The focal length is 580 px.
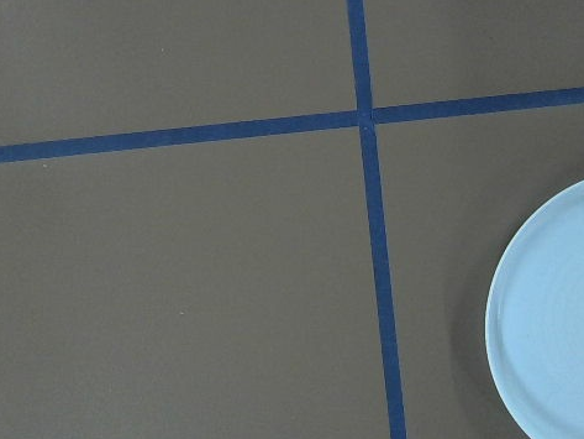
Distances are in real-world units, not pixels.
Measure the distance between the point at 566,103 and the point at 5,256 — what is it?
1.265ft

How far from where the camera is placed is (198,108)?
1.266ft

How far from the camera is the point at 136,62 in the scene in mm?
386

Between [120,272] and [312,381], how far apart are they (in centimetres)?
14.8

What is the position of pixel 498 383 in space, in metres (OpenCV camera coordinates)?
(0.134, 0.107, 0.374)

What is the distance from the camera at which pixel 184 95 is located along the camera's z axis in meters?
0.386

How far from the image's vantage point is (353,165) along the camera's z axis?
0.384 meters

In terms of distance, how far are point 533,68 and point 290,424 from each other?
287 millimetres

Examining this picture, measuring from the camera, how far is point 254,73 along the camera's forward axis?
38.4cm

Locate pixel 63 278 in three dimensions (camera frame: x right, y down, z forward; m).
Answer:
(-0.152, 0.039, 0.393)

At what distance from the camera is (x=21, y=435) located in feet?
1.303

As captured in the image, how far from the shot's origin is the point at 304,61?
383 millimetres

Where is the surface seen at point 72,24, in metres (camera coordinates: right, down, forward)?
(-0.144, -0.128, 0.386)

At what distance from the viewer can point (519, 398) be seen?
0.376m

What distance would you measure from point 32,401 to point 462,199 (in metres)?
0.317

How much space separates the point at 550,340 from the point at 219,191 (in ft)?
0.787

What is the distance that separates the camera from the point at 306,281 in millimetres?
388

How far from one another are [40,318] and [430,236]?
10.46 inches
